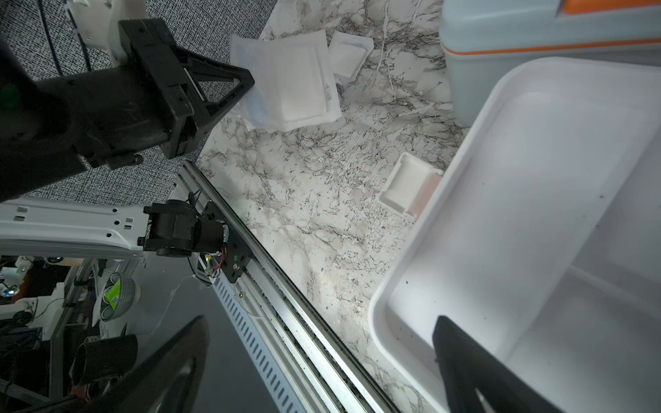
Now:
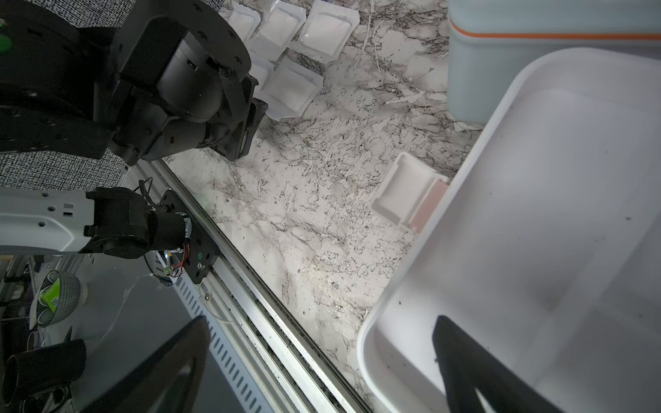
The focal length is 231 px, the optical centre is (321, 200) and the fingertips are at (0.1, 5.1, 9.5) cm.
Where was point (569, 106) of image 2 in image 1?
[547, 104]
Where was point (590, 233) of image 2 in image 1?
[567, 209]
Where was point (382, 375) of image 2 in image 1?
[393, 346]
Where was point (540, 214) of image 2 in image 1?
[525, 196]
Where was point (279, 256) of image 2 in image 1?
[304, 256]
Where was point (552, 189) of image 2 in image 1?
[535, 174]
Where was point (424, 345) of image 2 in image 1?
[428, 318]
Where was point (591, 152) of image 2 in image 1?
[567, 141]
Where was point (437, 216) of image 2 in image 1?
[433, 202]
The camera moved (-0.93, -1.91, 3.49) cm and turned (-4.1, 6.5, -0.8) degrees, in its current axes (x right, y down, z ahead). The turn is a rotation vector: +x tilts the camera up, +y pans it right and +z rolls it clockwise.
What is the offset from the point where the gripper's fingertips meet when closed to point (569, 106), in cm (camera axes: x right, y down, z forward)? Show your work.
In image 1: (547, 104)
Lens distortion: small
With the camera's turn undone = (547, 104) rotated by (4.1, -6.5, 0.8) degrees = (508, 97)
Disparity in x = 508 - 569 = -61 px
Pixels from centre = 508 - 321 = 187 px
Depth = (focal length * move right - pixels from centre * move ahead) / disparity = (231 * (-0.93) - 187 * 3.49) / (-61) = (-214.83 - 652.63) / (-61) = -867.46 / (-61) = 14.2 cm
Right of the camera: about 15.3 cm
Down from the camera: about -5.4 cm
From the fingertips = (right, down, depth) - fingertips = (15.3, -5.4, 14.2) - (0.1, 5.1, 9.5) = (15.2, -10.5, 4.7) cm
Between the fingers? no
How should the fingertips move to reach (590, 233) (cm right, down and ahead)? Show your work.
In image 1: (567, 209)
Lens distortion: small
With the camera's turn undone = (567, 209) rotated by (4.1, -6.5, 0.8) degrees = (517, 195)
Disparity in x = 517 - 590 = -73 px
Pixels from centre = 517 - 321 = 196 px
Depth = (focal length * move right - pixels from centre * move ahead) / disparity = (231 * (-0.93) - 196 * 3.49) / (-73) = (-214.83 - 684.04) / (-73) = -898.87 / (-73) = 12.3 cm
Right of the camera: about 14.4 cm
Down from the camera: about 1.6 cm
From the fingertips = (right, down, depth) - fingertips = (14.4, 1.6, 12.3) - (0.1, 5.1, 9.5) = (14.3, -3.5, 2.8) cm
Between the fingers? no
